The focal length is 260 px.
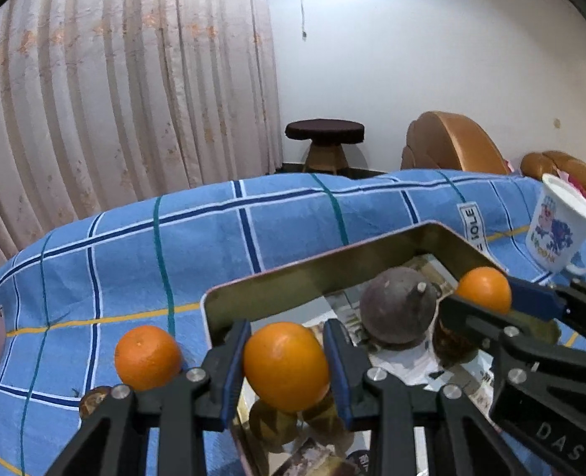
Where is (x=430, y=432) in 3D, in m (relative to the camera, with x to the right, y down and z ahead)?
(0.046, 0.061, 0.056)

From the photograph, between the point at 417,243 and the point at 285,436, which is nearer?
the point at 285,436

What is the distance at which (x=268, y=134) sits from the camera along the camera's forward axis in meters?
2.107

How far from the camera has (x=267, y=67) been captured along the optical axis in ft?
5.990

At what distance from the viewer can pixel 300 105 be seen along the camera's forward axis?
215.0cm

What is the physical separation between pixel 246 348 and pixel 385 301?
3.39 inches

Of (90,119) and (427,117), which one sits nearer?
(90,119)

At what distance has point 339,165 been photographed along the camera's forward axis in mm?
1917

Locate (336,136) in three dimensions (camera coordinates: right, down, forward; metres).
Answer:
(0.315, -0.739, 1.731)

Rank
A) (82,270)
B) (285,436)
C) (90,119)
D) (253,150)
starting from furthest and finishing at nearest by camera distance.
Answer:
(253,150) → (90,119) → (82,270) → (285,436)

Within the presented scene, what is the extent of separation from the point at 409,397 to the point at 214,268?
0.566 ft

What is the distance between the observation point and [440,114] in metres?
1.077

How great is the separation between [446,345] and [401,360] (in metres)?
0.033

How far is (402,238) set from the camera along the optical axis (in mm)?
192

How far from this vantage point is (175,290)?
0.193 m

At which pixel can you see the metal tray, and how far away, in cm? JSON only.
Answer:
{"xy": [319, 268], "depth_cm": 17.2}

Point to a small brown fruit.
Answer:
[93,400]

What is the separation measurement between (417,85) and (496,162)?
1397 millimetres

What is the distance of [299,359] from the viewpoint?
0.088 meters

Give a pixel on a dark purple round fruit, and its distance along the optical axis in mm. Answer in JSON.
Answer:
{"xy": [397, 306], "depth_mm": 134}
